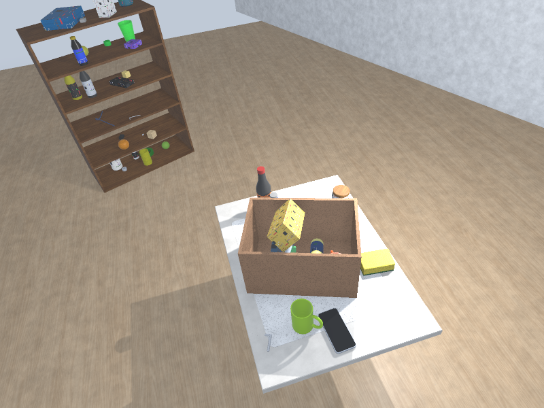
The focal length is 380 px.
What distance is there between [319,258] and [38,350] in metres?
1.62

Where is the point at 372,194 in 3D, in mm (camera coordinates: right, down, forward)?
(664, -61, 2527)

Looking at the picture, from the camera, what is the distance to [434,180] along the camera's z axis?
2575mm

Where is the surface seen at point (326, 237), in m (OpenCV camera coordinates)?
(0.211, 0.130, 1.474)

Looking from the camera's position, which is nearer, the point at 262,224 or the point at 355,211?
the point at 355,211

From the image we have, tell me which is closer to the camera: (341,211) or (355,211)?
(355,211)

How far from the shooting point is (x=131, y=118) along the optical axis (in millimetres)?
2655

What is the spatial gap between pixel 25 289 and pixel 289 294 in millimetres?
1737

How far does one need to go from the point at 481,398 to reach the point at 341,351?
86.2 cm

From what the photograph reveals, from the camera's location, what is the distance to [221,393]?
169.1 cm

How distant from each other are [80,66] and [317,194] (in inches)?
66.25

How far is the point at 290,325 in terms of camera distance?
124.5cm

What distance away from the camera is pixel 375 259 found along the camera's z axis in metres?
1.36

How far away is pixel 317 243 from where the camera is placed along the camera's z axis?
4.618 feet

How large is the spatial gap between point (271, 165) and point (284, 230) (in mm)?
1706

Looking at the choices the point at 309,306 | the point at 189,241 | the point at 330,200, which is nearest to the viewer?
the point at 309,306

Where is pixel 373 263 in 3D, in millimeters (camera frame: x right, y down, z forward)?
(358, 209, 1345)

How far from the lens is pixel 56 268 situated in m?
2.30

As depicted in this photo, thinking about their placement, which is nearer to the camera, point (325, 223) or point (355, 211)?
point (355, 211)

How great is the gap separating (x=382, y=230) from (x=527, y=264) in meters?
0.76

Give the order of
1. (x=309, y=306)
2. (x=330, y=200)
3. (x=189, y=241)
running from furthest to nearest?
(x=189, y=241) → (x=330, y=200) → (x=309, y=306)

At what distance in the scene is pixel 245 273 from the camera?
4.157 feet

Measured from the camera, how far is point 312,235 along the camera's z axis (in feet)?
4.84
